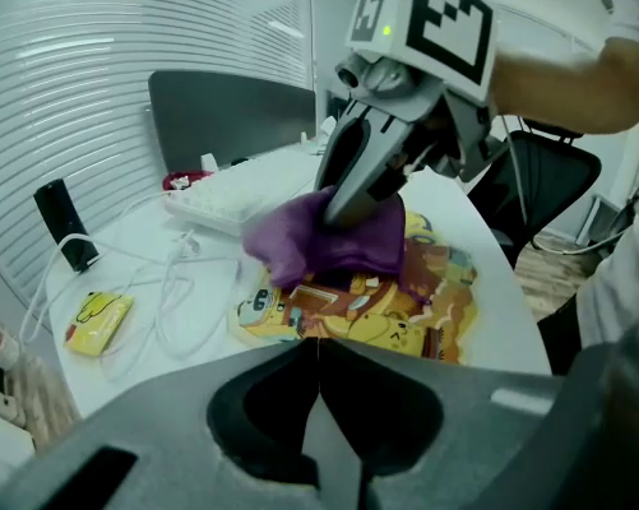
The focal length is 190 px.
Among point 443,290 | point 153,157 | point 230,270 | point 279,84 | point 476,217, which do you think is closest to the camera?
point 443,290

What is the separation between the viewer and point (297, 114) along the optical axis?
68.2 cm

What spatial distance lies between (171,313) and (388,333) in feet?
0.544

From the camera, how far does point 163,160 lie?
0.304 meters

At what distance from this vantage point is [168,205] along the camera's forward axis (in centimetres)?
21.2

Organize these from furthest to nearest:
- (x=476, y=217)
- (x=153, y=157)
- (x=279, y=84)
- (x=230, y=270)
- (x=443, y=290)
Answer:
(x=279, y=84)
(x=153, y=157)
(x=476, y=217)
(x=230, y=270)
(x=443, y=290)

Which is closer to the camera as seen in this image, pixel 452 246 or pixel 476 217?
pixel 452 246

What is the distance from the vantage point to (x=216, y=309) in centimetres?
13.7

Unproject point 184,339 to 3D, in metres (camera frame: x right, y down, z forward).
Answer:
(-0.095, 0.061, 0.114)

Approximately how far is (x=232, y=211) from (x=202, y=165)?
309mm

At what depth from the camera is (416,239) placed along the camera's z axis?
0.208m

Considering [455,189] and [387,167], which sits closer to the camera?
[387,167]

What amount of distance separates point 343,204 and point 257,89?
58.8 cm

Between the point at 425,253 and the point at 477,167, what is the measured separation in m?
0.097

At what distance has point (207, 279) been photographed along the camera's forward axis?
0.161 meters

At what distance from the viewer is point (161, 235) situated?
0.716ft

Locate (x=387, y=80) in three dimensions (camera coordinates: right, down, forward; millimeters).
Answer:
(42, -106, 89)

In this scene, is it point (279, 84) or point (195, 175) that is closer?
point (195, 175)

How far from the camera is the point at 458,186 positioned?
364 mm

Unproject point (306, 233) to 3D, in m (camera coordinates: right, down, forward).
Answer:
(-0.010, -0.017, 0.152)

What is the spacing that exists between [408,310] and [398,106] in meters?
0.140

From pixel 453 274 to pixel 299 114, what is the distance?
32.81 inches

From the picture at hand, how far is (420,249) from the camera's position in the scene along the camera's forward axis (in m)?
0.194
